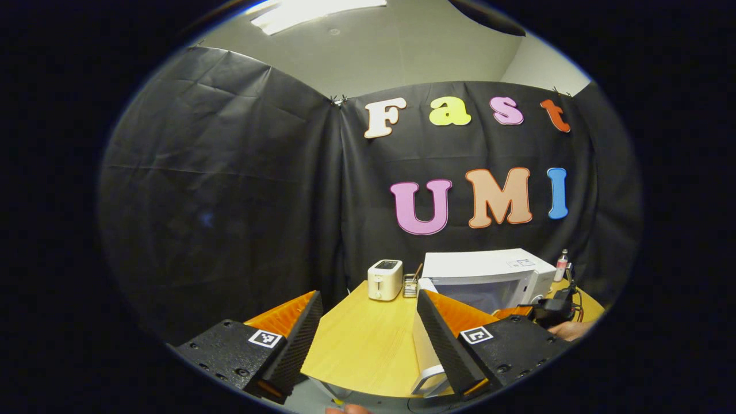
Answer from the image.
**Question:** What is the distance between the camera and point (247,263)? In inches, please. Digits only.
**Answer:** 18.8

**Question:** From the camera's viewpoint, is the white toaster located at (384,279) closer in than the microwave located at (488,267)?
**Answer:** no

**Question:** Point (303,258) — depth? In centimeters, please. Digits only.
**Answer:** 69.5

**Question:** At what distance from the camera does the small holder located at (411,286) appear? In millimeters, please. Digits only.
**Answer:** 677

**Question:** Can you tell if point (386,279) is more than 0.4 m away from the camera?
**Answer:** yes

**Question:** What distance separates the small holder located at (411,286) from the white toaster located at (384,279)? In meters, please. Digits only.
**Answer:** 0.138

